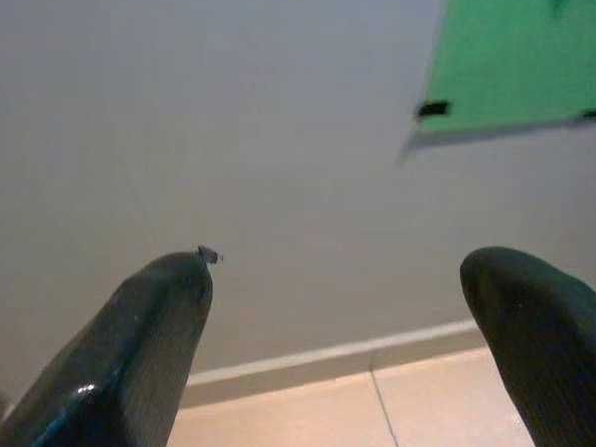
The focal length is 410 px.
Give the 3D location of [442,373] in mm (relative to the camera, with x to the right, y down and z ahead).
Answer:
(293, 303, 819)

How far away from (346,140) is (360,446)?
573mm

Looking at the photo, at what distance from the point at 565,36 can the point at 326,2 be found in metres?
0.25

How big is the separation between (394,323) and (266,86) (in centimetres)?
54.3

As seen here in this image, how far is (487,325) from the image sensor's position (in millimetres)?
90

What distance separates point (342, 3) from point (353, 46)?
4.0 centimetres

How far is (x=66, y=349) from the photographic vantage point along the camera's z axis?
6.4 cm

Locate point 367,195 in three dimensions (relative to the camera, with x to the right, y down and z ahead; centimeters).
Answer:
(8.7, -3.5, 51.4)

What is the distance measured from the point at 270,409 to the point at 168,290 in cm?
76.8

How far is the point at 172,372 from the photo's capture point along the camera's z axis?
2.95 inches

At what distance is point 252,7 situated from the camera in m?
0.33

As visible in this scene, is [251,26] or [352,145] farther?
[352,145]

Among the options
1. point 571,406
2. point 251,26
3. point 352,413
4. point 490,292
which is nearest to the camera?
point 571,406

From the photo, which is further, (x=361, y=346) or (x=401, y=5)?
(x=361, y=346)

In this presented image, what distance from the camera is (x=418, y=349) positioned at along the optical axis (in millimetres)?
820

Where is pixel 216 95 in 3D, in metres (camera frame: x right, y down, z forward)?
(-0.075, -0.118, 0.380)

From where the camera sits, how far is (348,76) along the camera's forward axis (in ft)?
1.29

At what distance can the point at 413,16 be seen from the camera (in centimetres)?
36.3

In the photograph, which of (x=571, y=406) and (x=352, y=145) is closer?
(x=571, y=406)

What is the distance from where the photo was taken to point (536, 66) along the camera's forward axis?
0.42 m

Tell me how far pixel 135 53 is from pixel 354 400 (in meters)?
0.69

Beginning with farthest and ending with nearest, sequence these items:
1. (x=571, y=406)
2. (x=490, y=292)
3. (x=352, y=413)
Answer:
(x=352, y=413) → (x=490, y=292) → (x=571, y=406)

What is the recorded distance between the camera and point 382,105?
1.392 ft
